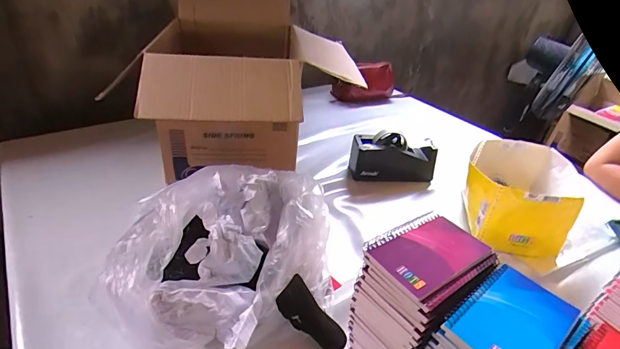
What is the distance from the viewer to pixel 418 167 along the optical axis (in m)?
0.883

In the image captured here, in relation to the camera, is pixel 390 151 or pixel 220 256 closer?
pixel 220 256

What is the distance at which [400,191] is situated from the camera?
2.811 ft

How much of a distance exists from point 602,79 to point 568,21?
26.65 inches

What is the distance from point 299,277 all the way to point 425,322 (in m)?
0.230

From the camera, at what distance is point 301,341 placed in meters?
0.514

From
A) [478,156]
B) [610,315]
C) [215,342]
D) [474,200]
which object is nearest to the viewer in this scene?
[215,342]

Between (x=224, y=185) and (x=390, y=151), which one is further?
(x=390, y=151)

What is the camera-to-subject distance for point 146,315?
0.424 meters

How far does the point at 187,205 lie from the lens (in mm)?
541

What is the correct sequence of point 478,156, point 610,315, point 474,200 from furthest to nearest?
point 478,156 → point 474,200 → point 610,315

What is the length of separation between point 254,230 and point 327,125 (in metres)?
0.566

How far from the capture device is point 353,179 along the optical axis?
2.852 ft

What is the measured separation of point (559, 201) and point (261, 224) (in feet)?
1.686

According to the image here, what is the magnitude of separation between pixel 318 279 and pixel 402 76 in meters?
1.396

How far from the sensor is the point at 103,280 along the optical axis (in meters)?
0.456

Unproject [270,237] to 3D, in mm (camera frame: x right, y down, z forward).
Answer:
(-68, 109, 643)

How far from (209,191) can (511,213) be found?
539 mm

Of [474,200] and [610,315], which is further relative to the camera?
[474,200]

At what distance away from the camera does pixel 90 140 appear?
927 mm

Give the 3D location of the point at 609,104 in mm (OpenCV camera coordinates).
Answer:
(1413, -332, 1745)

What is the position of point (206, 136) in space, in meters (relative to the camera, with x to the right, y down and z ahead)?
(-0.199, -0.074, 0.712)

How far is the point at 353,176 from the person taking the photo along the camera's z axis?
2.870 feet
